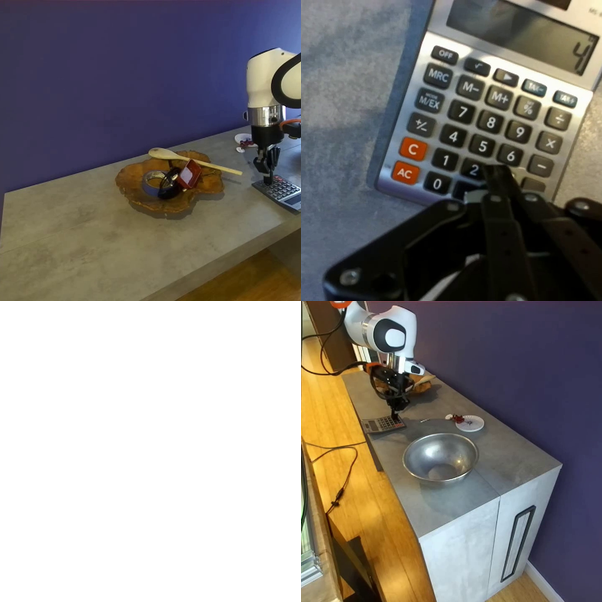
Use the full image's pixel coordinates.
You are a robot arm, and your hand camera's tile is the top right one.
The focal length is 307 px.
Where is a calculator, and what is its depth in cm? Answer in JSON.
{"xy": [483, 130], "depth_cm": 17.5}
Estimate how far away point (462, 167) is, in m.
0.174
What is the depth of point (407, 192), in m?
0.175
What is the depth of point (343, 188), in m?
0.183
